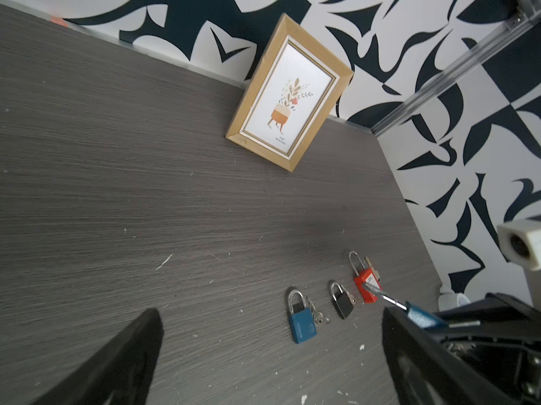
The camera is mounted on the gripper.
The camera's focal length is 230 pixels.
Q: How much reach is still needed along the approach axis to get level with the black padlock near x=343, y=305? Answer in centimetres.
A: 19.5
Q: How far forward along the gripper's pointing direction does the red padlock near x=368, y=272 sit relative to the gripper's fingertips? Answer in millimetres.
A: 258
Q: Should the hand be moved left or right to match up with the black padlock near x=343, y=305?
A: right
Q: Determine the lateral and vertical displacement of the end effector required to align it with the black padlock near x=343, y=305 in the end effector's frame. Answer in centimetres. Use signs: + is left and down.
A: -12.6, 23.7
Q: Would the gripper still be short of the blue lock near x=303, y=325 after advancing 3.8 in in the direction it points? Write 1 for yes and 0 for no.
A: 1
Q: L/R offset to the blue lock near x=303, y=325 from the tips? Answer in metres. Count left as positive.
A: -0.050
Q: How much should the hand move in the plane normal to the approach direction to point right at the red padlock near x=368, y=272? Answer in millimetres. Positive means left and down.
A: -191, 229
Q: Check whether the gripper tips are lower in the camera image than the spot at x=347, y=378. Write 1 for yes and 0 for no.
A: 0
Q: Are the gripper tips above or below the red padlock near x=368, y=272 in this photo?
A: below
